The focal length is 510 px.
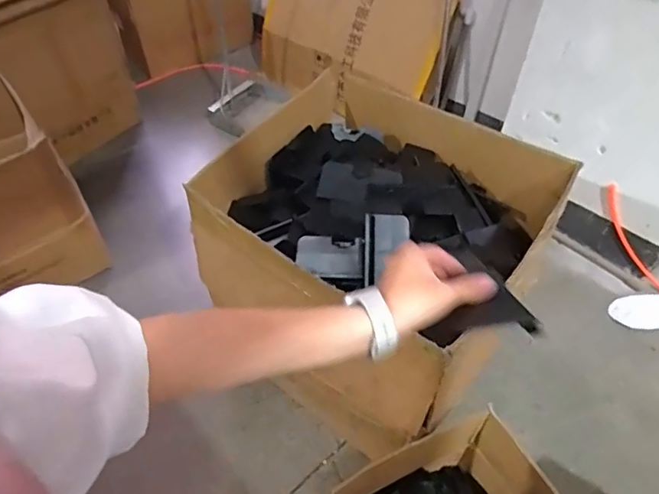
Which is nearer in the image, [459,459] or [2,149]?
[459,459]

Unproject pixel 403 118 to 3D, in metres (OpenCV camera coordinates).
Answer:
(0.166, -0.290, 1.163)

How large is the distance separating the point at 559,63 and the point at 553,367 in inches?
28.90

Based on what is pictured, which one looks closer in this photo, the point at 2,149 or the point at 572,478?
the point at 572,478

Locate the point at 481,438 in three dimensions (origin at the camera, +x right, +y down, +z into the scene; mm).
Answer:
(285, 363, 982)

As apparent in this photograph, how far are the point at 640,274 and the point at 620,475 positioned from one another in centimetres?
56.5

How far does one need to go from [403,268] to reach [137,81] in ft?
6.11

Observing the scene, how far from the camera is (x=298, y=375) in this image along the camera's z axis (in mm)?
1025

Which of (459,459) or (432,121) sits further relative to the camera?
(432,121)

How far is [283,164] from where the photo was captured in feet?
3.51

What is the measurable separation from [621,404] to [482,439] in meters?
0.44

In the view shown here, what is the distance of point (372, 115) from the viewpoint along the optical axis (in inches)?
46.48

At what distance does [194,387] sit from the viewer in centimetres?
41.0

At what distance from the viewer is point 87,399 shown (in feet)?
0.80

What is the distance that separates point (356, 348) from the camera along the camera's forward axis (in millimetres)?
447

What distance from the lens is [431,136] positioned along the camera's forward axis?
3.760 feet

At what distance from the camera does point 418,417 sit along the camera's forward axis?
34.34 inches

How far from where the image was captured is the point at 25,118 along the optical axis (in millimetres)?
1382

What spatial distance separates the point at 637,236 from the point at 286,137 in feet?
3.14

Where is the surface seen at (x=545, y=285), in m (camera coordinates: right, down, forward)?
(0.558, 0.100, 1.357)

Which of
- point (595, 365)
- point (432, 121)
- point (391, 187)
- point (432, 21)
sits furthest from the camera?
point (432, 21)

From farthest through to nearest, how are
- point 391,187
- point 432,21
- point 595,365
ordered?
point 432,21
point 595,365
point 391,187

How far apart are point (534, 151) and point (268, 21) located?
1.21 meters
